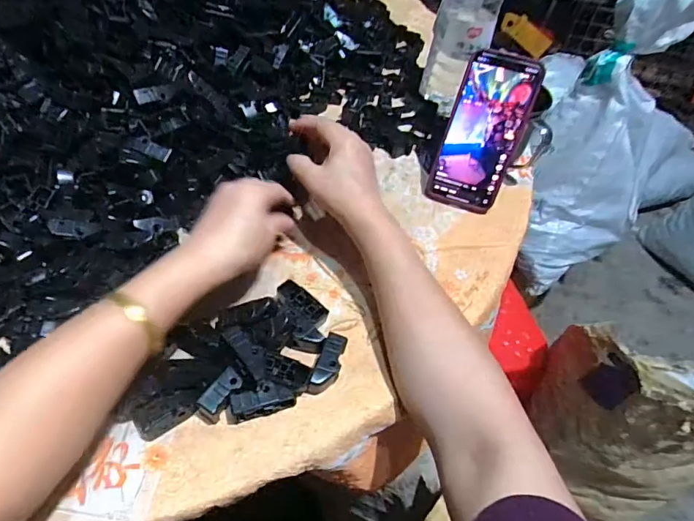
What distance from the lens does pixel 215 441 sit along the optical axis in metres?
0.323

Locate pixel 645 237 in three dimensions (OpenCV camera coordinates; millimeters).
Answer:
(833, -65, 1295)

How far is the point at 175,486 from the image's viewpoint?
30.1 cm

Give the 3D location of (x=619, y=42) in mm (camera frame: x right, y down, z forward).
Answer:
(453, -363, 767)

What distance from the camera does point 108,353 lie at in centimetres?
27.1

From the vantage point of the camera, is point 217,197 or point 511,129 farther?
point 511,129

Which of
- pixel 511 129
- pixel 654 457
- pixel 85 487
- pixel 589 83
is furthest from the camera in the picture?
pixel 589 83

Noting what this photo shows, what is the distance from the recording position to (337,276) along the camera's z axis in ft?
1.410

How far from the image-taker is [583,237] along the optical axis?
0.904 meters

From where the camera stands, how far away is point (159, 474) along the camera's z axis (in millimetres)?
304

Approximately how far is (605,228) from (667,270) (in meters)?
0.517

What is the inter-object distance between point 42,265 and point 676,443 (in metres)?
0.783

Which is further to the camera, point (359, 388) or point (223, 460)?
point (359, 388)

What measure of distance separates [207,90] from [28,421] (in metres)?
0.379

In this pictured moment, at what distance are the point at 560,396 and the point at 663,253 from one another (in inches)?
30.85

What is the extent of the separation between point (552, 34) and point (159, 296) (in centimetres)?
194.6

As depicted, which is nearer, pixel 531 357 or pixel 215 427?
pixel 215 427

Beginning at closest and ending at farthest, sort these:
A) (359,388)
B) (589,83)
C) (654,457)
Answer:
(359,388) < (654,457) < (589,83)

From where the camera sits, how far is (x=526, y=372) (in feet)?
2.463

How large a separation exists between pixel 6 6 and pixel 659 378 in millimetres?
843

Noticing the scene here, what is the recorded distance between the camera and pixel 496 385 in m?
0.337

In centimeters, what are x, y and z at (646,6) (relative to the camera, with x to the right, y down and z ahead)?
(47.2, -40.1, 72.9)

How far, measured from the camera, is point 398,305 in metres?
0.364
